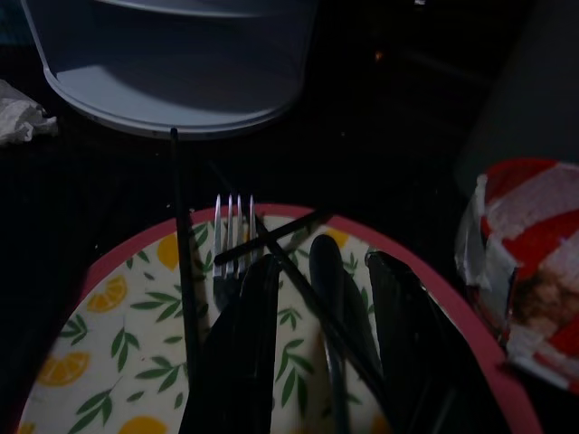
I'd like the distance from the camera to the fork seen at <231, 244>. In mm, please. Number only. 201
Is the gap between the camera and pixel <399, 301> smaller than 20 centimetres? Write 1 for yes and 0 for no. 1
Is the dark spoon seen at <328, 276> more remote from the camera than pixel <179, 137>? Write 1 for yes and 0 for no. 0
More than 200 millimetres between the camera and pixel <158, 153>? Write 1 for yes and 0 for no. 1
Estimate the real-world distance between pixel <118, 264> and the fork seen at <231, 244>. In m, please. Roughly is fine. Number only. 0.06
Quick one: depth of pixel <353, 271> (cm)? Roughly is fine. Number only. 20
